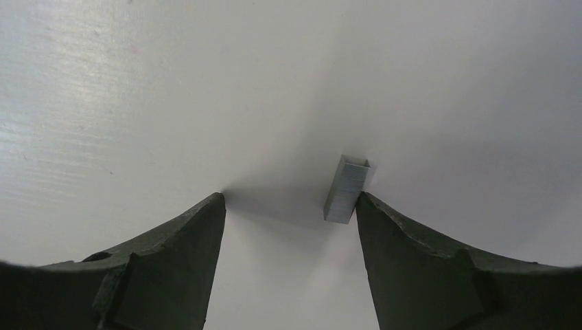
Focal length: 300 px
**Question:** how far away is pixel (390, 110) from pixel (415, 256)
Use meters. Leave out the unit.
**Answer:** 0.065

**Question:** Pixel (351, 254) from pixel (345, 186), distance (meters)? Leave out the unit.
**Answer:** 0.052

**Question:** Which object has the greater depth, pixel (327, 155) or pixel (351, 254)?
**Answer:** pixel (351, 254)

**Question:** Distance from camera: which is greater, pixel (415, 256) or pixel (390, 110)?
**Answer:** pixel (390, 110)

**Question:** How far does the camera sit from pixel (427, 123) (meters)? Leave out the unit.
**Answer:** 0.127

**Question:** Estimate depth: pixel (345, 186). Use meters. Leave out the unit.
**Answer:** 0.143

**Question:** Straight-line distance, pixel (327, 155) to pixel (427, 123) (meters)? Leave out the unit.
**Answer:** 0.045

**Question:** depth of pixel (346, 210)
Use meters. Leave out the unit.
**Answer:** 0.151

